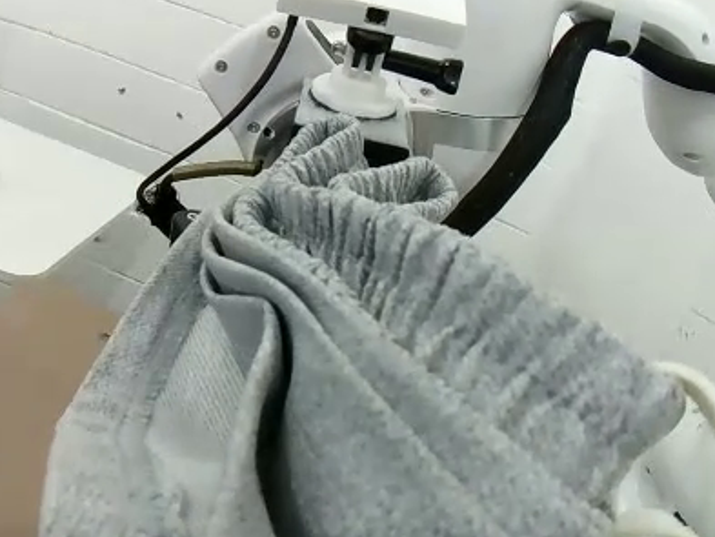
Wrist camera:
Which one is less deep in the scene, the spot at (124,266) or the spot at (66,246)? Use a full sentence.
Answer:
Of the spot at (124,266) and the spot at (66,246), the camera is closer to the spot at (66,246).
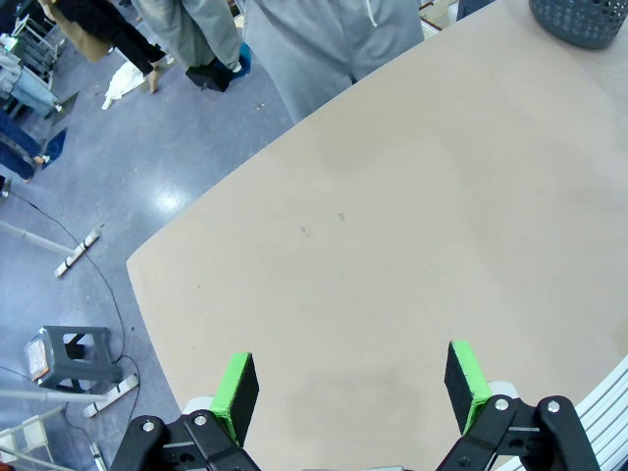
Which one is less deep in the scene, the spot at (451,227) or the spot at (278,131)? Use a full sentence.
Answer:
Of the spot at (451,227) and the spot at (278,131), the camera is closer to the spot at (451,227).
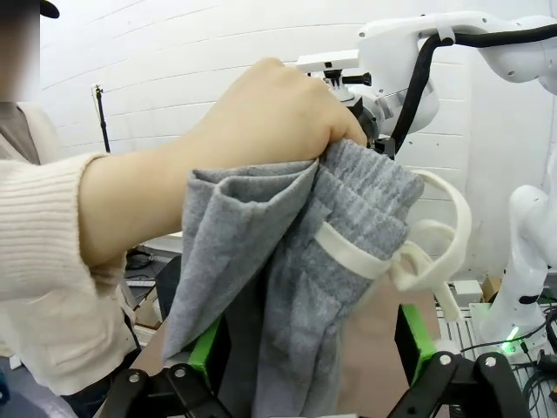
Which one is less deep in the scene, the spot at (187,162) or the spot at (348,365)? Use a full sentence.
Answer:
Of the spot at (187,162) and the spot at (348,365), the camera is closer to the spot at (187,162).
